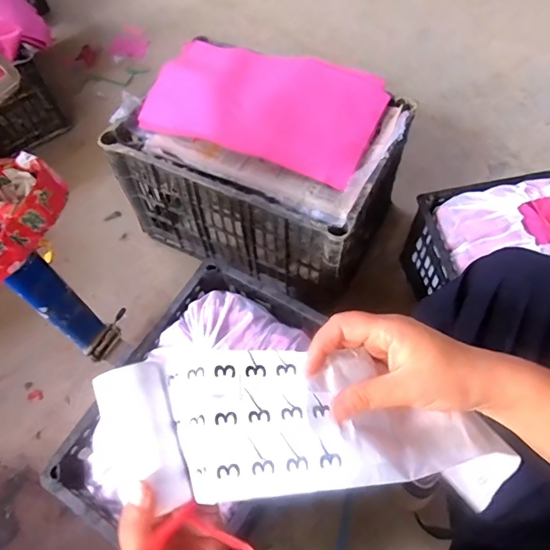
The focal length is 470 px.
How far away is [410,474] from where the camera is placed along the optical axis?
1.004 ft

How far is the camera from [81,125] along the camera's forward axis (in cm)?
120.3

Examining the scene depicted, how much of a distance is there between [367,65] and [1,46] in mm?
886

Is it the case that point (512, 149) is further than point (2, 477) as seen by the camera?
Yes

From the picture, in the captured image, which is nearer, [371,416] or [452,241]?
[371,416]

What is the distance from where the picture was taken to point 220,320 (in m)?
0.63

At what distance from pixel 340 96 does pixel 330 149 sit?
96 mm

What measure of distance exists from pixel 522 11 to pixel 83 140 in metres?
1.31

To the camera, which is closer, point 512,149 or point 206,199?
point 206,199

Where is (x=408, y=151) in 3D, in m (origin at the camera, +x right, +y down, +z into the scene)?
(0.325, -0.301, 1.135)

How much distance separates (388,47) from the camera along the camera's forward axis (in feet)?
4.23

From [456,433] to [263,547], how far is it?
0.48 metres

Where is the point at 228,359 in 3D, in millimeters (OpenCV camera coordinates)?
(-33, 59, 326)

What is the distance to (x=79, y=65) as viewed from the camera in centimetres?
134.6

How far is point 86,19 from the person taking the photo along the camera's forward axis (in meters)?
1.42

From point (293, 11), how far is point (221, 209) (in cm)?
90.0

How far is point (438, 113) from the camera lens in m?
1.16

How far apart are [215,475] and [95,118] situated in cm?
114.0

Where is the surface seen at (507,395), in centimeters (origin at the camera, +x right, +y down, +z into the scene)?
(15.2, 7.9, 30.4)

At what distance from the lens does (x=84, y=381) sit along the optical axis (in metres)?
0.87

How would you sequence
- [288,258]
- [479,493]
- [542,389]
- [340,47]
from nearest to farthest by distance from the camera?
1. [542,389]
2. [479,493]
3. [288,258]
4. [340,47]

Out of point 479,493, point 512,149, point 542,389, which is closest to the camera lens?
point 542,389

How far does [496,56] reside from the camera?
4.190 feet
